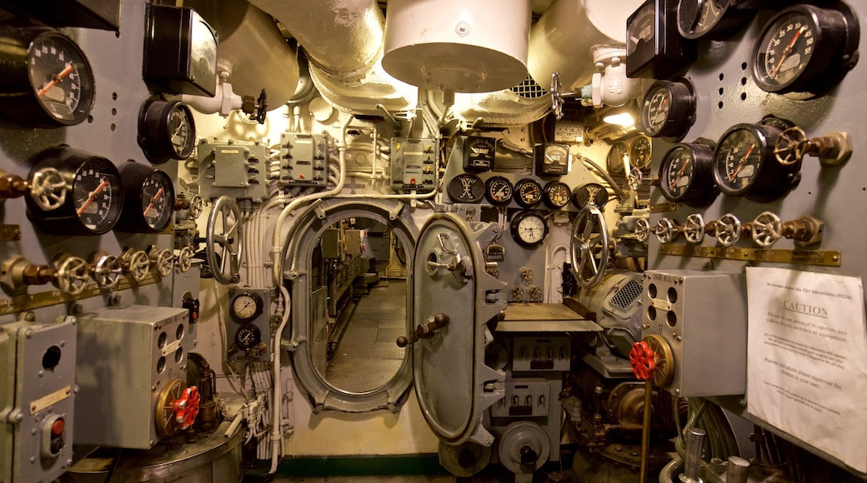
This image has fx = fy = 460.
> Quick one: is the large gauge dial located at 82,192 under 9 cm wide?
nope
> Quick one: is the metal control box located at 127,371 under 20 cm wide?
nope
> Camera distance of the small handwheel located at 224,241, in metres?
1.835 m
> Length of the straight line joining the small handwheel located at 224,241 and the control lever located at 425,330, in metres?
0.879 m
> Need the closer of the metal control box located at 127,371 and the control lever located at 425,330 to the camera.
the metal control box
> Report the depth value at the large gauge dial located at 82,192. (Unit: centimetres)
99.6 cm
